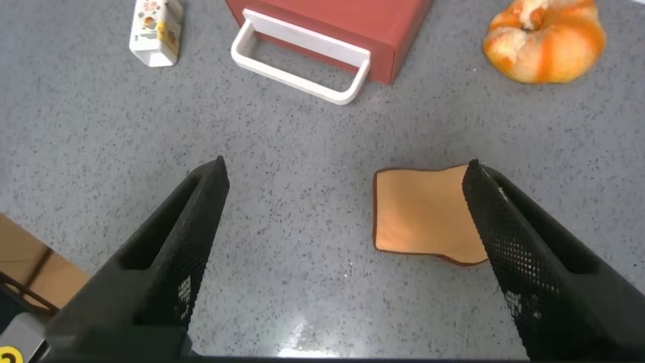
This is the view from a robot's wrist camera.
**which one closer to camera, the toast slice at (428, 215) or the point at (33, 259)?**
the toast slice at (428, 215)

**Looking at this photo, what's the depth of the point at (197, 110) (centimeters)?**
about 39.9 centimetres

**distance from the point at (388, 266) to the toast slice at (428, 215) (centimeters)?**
about 6.6 centimetres

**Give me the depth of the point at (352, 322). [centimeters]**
about 32.6 centimetres

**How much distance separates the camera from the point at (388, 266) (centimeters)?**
about 33.2 centimetres

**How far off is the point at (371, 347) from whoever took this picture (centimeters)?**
about 31.9 centimetres

